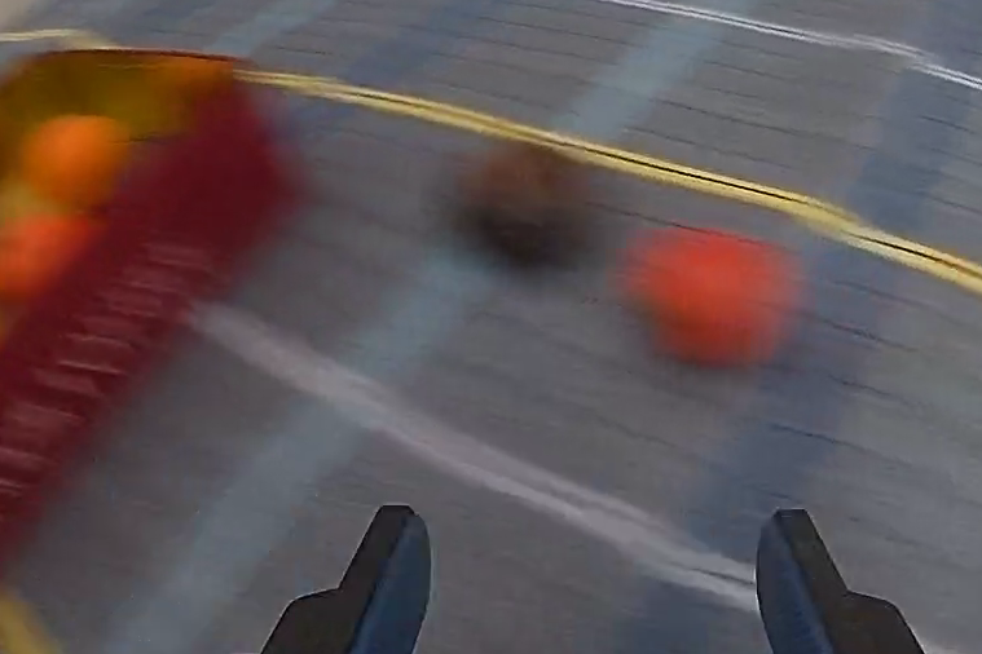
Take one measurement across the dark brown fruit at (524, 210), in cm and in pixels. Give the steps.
Actual span ≈ 3.4 cm
Edges: (510, 265), (541, 147)
Span in pixels = √((541 - 510)² + (265 - 147)²) = 122 px
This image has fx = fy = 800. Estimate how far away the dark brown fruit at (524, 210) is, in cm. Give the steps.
Depth = focal length × actual span / span in pixels = 800 × 3.4 / 122 = 22.3 cm
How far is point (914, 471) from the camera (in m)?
0.17
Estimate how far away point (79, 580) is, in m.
0.17
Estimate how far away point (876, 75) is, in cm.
27.7
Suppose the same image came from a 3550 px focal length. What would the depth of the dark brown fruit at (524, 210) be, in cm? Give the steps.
Depth = focal length × actual span / span in pixels = 3550 × 3.4 / 122 = 98.9 cm
